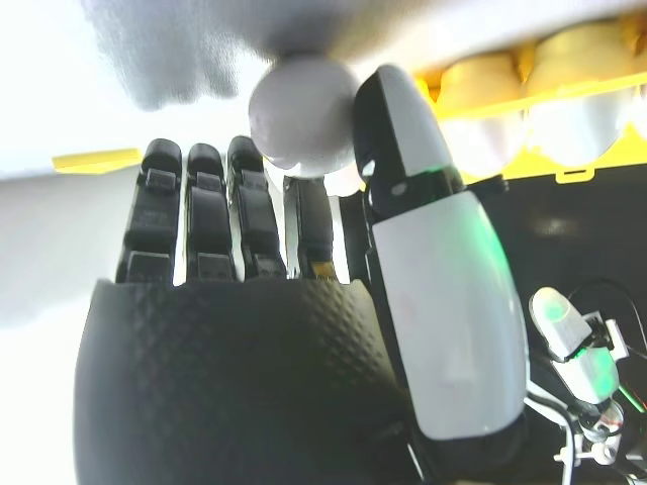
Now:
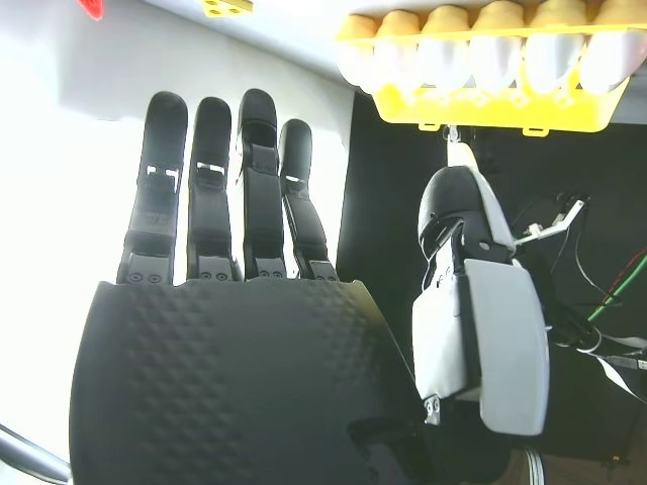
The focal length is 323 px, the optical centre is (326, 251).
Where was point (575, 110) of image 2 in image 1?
[628, 141]
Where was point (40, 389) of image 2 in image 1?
out of view
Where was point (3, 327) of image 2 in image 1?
out of view
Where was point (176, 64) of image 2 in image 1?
[102, 219]
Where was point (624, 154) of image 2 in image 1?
out of view
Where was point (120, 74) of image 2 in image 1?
[37, 261]
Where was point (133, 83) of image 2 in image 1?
[56, 263]
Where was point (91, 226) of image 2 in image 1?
[54, 441]
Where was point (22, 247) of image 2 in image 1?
out of view
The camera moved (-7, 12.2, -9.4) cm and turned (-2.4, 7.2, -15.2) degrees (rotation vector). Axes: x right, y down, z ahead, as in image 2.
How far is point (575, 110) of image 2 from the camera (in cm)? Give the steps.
In image 1: (628, 141)
Lens distortion: too large to triangulate
Depth ≈ 34.0 cm
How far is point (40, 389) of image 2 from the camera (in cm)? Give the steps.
In image 1: out of view, so can't triangulate
Depth ≈ 35.0 cm
